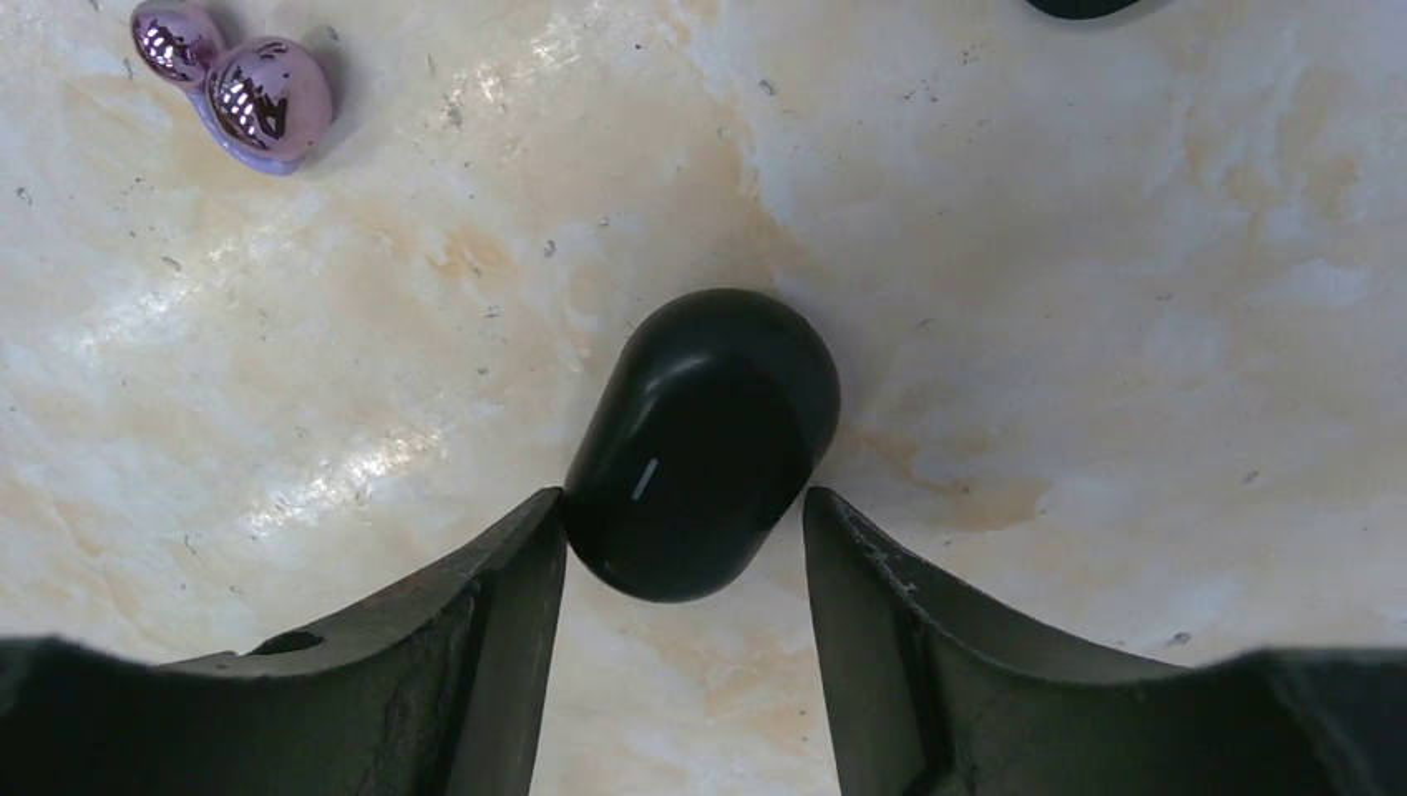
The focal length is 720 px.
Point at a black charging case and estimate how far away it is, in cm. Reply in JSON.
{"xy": [704, 431], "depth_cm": 12.1}
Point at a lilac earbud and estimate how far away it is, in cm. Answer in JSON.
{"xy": [241, 92], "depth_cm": 10.7}
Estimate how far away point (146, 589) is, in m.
0.193
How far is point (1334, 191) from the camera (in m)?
0.110
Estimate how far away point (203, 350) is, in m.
0.151
